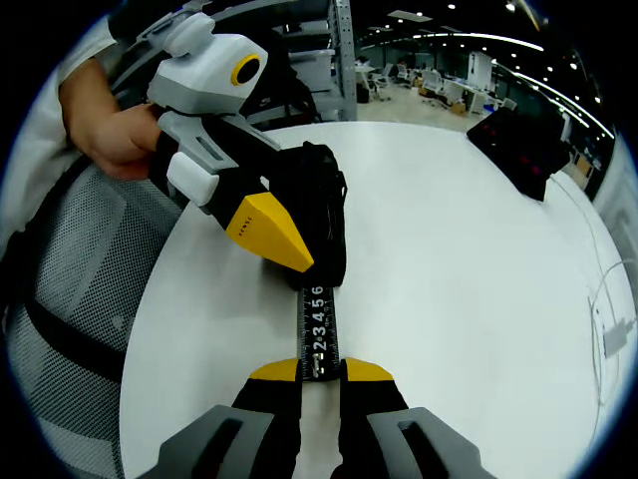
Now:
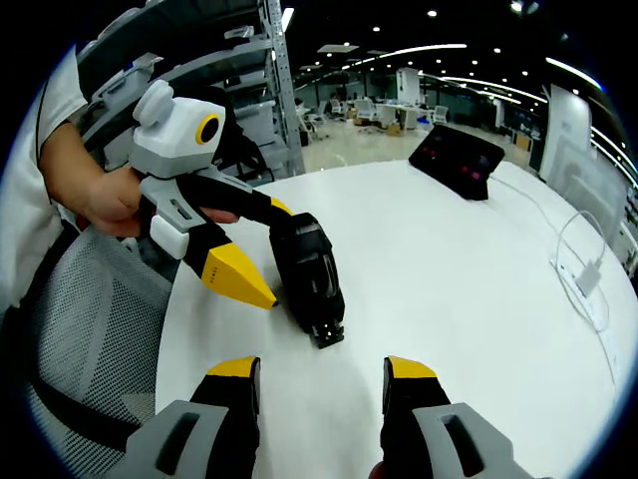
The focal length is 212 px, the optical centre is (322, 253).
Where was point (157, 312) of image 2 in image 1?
[159, 235]
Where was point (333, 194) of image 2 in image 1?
[375, 145]
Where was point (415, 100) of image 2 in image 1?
[484, 86]
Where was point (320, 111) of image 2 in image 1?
[385, 73]
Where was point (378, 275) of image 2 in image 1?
[400, 244]
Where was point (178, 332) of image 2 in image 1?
[170, 261]
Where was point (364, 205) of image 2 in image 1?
[407, 163]
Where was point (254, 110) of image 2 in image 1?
[311, 56]
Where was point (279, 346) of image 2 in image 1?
[260, 297]
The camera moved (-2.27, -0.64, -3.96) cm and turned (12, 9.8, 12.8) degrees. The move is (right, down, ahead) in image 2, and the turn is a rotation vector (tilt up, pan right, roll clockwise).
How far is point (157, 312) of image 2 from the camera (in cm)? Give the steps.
In image 1: (159, 235)
Lens distortion: too large to triangulate
Estimated depth ~ 22.1 cm
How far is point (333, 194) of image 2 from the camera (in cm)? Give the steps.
In image 1: (375, 145)
Lens distortion: too large to triangulate
Estimated depth ~ 37.1 cm
